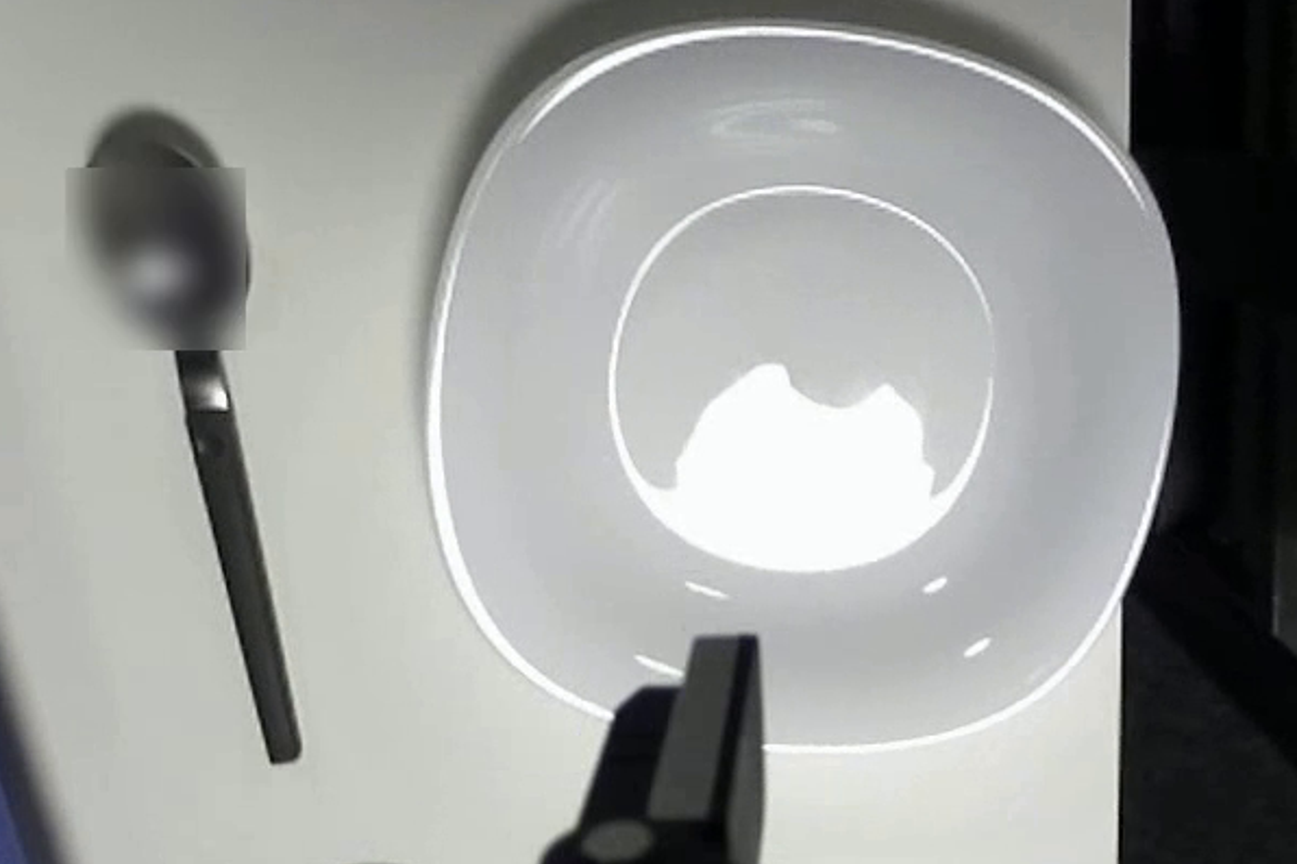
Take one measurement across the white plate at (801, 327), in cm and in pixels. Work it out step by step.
Physical size ~ 21.4 cm
Edge pixels: (436, 317), (1163, 453)
Size in the image = sqrt((1163 - 436)**2 + (453 - 317)**2) = 740 px
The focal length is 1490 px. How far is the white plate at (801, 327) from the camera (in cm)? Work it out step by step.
Distance from the camera = focal length * physical size / size in the image = 1490 * 21.4 / 740 = 43.1 cm
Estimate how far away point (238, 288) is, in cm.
42.2
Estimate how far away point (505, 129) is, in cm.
40.4
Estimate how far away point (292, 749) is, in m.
0.465
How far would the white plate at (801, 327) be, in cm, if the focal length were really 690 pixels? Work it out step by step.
Distance from the camera = focal length * physical size / size in the image = 690 * 21.4 / 740 = 20.0 cm
